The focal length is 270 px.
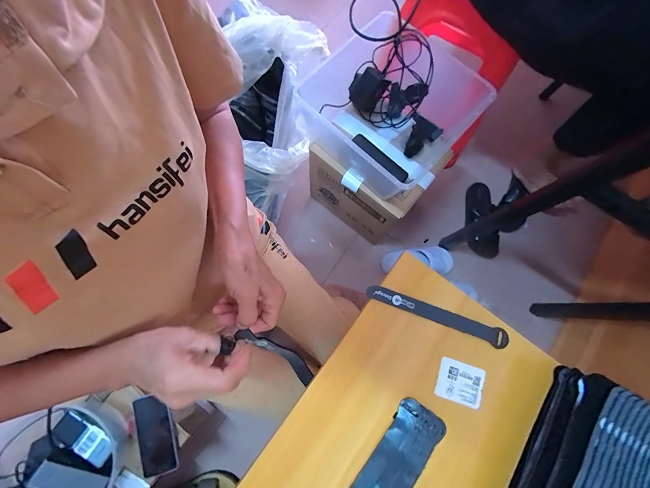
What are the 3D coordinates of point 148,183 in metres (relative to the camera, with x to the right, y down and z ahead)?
(-0.137, -0.047, 0.213)

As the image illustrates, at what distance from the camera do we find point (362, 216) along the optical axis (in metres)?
0.774

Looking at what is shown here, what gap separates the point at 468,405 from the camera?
1.154ft

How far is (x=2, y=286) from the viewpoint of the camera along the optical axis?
16.3cm

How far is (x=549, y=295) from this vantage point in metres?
0.910

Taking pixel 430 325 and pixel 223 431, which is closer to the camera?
pixel 430 325

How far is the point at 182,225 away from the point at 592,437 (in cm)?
47.6

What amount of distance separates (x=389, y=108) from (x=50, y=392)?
2.485ft

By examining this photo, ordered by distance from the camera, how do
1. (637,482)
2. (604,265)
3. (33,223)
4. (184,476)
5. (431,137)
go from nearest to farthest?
(33,223) → (637,482) → (431,137) → (184,476) → (604,265)

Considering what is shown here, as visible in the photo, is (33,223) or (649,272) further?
(649,272)

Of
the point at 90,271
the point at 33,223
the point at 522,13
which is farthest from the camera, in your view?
the point at 522,13

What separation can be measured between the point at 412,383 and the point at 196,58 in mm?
426

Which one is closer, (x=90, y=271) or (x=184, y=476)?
(x=90, y=271)

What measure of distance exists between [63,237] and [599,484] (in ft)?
1.712

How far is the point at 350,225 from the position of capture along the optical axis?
90.4cm

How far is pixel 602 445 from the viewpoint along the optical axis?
0.285 metres

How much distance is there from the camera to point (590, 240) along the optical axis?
2.901 feet

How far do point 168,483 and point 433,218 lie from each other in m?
1.092

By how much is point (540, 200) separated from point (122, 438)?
1.021m

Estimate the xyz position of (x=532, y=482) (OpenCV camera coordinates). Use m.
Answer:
(0.235, 0.271, 0.310)

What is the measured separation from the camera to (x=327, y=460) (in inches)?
14.14

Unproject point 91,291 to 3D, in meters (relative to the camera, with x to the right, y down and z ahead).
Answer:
(-0.176, 0.036, 0.206)

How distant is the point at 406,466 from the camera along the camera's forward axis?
32.8cm
